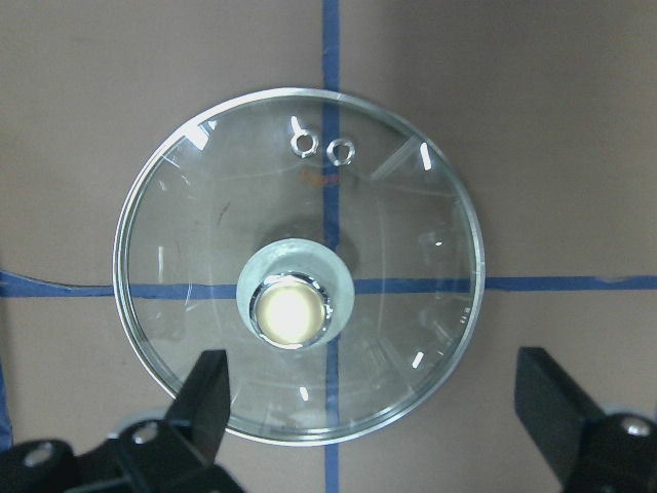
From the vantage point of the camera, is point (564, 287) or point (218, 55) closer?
point (218, 55)

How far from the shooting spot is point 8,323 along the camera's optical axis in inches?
12.58

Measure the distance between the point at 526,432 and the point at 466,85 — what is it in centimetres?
24.5

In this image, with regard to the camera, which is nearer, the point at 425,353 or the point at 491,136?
the point at 491,136

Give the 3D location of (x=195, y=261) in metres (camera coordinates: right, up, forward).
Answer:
(-0.091, -0.011, 0.310)

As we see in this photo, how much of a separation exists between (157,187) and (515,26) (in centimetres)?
23.3

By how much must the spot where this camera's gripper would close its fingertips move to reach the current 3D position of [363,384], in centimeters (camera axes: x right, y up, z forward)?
(0.7, -5.8, 17.5)

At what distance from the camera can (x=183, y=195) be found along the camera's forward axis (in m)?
0.299

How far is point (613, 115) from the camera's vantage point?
11.38 inches

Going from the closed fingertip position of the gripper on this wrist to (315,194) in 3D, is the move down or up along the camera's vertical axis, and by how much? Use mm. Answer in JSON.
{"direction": "up", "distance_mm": 70}

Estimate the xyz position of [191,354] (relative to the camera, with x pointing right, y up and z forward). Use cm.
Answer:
(-9.9, -7.5, 32.7)

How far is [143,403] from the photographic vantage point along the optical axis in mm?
336

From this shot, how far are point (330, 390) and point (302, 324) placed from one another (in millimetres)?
102

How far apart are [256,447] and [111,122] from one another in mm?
240

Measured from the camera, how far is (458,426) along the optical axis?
13.51 inches

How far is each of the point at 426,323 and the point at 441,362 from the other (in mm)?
31

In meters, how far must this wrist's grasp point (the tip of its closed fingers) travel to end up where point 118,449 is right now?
0.084

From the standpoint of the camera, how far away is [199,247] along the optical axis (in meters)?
0.308

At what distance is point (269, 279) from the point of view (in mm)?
255

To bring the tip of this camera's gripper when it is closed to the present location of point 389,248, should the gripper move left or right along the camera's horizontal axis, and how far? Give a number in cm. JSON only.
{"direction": "right", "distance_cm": 2.3}

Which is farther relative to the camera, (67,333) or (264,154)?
(67,333)

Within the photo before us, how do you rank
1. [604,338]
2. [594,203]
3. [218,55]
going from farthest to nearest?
[604,338], [594,203], [218,55]

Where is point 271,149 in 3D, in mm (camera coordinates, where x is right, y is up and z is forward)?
(-40, 58, 292)

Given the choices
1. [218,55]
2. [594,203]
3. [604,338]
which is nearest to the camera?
[218,55]

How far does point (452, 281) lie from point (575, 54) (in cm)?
15.4

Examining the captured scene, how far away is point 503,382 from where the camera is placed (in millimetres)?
334

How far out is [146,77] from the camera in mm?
281
